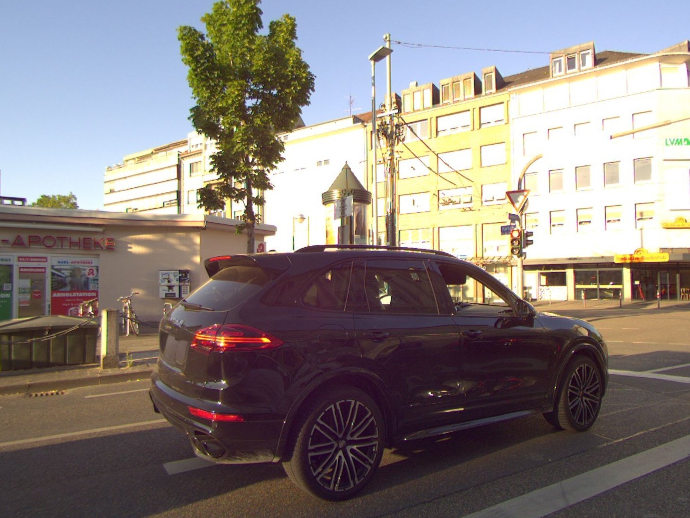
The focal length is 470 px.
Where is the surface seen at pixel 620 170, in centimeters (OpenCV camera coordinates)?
(1957, -607, 3449)

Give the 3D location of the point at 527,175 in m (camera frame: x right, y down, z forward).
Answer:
(15.34, -6.74, 40.32)

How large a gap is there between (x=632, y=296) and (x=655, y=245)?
12.1ft

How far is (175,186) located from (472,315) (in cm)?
6067

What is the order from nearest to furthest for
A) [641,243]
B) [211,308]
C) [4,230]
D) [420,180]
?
[211,308] → [4,230] → [641,243] → [420,180]

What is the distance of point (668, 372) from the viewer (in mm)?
7469

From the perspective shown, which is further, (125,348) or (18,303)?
(18,303)

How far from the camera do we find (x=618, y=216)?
3447 centimetres

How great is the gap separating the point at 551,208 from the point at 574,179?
8.29ft

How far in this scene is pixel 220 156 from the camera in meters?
10.1

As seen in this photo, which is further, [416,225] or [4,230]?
[416,225]

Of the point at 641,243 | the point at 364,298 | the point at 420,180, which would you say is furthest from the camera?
the point at 420,180

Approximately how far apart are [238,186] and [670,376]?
8.46m

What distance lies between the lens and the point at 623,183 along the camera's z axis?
34337mm

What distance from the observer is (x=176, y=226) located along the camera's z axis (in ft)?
59.0

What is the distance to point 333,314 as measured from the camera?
3107 millimetres

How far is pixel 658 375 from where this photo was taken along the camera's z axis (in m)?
7.16

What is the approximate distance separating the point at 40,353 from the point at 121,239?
32.8ft

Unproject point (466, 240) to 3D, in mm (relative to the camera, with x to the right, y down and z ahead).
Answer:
(10267, -1498, 40167)

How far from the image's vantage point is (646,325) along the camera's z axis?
1486 centimetres

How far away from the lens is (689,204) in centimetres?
3334

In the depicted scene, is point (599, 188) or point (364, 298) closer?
point (364, 298)

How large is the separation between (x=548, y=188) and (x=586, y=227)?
4.00m
